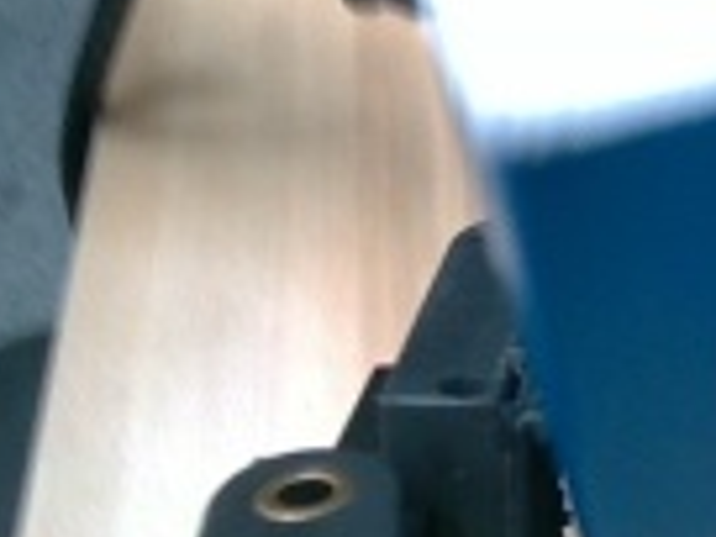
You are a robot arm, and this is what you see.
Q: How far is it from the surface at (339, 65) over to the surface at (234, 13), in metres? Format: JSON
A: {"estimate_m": 0.051}
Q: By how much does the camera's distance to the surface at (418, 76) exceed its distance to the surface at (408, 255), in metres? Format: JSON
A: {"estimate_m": 0.054}
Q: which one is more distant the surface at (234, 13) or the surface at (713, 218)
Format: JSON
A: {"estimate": "surface at (234, 13)"}
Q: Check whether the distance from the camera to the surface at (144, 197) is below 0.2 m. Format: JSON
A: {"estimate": false}
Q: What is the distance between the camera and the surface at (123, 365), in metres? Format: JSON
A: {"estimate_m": 0.338}
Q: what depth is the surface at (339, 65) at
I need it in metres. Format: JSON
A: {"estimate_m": 0.412}
